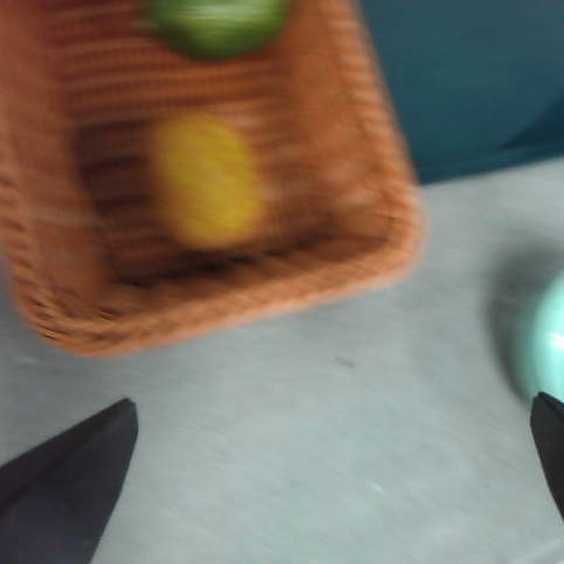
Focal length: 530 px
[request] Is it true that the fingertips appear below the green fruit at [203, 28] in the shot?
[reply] Yes.
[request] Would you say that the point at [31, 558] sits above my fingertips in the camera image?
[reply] No.
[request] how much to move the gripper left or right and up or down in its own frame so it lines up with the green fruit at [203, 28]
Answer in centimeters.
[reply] The sideways and vertical offset from the gripper's axis to the green fruit at [203, 28] is 7.1 centimeters to the left and 9.8 centimeters up.
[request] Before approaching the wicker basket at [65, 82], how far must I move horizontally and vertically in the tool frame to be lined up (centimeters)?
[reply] It's 14.9 centimeters to the left and 7.1 centimeters up in the gripper's frame.
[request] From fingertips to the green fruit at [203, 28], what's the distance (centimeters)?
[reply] The gap is 23.9 centimeters.
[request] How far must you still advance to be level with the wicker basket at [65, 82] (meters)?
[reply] Roughly 0.207 meters.
